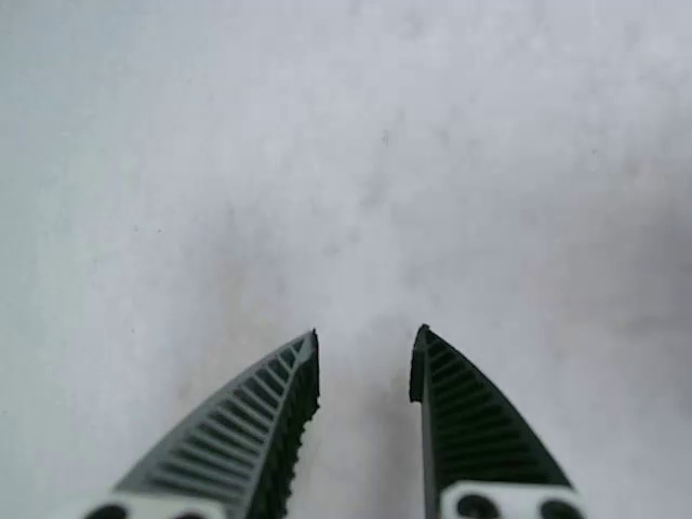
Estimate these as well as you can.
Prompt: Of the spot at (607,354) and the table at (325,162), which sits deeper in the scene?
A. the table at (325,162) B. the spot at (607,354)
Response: A.

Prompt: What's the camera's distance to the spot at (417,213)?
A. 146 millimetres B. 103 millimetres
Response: A.

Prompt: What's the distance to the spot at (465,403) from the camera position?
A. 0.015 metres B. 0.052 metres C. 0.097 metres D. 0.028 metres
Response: C.

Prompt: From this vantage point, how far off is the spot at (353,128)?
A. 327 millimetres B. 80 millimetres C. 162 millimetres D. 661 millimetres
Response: C.

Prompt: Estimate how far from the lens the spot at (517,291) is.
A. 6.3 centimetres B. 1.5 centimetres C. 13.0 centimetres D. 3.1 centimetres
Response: C.

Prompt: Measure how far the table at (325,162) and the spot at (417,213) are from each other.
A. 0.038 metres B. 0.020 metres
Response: A.

